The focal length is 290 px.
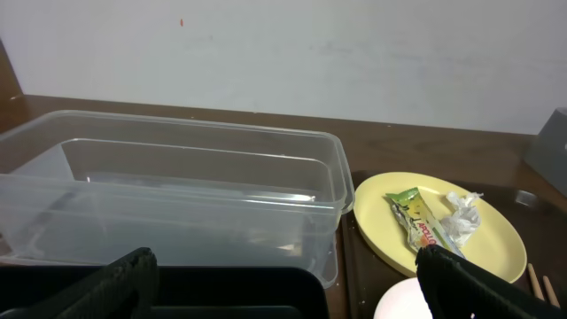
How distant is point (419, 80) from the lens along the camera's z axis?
22.27 inches

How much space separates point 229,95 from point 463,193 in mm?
446

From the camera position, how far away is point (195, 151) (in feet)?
1.148

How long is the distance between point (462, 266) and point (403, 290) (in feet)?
0.577

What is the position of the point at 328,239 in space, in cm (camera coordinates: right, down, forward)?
(3.5, 6.5, 23.6)

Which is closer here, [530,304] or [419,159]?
[530,304]

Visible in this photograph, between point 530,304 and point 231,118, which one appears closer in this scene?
point 530,304

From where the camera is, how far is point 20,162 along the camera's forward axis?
27.3 centimetres

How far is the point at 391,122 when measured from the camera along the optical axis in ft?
2.019

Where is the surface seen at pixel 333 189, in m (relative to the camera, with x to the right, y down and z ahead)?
(0.046, 0.028, 0.279)

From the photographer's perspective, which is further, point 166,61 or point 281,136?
point 166,61

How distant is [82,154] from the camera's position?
0.347 m

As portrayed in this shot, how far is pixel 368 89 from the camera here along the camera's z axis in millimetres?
577

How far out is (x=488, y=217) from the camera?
34.8cm

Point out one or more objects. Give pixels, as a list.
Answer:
- clear tub (177, 191)

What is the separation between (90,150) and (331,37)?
1.402ft

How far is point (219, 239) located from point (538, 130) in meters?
0.724

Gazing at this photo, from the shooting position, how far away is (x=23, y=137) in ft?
0.889
